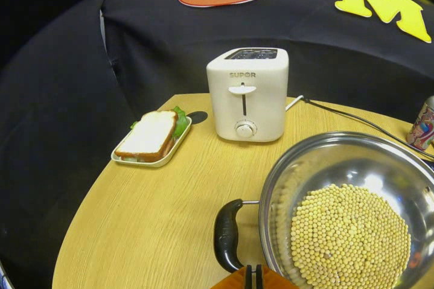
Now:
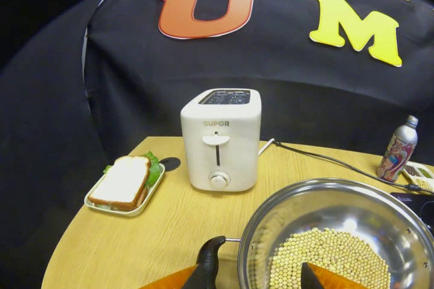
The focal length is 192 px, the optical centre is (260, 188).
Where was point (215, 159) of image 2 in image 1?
[241, 109]
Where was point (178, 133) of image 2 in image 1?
[205, 88]
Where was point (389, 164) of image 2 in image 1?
[420, 131]
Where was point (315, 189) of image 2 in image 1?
[340, 142]
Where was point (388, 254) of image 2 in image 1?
[411, 219]
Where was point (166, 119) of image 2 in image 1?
[193, 78]
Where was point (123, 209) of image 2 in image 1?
[149, 160]
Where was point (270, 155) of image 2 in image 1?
[298, 111]
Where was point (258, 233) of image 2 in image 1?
[280, 177]
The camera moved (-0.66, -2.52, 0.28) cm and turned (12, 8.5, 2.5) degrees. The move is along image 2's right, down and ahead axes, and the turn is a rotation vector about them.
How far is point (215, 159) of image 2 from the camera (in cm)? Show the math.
In image 1: (241, 109)
Lens distortion: too large to triangulate
Depth ≈ 28.2 cm
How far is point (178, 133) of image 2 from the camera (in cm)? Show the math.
In image 1: (205, 88)
Lens distortion: too large to triangulate
Depth ≈ 57.9 cm
